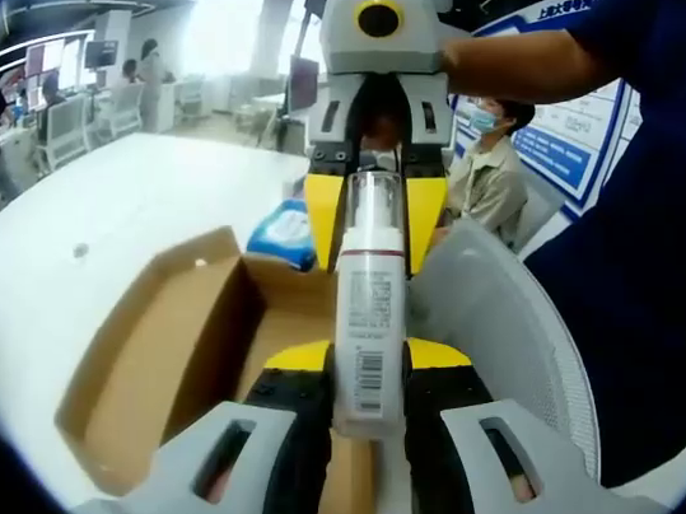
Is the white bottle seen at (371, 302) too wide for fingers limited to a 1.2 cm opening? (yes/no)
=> yes
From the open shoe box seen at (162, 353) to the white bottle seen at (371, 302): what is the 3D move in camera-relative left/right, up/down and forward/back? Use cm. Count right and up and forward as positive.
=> [19.7, 9.2, -7.1]
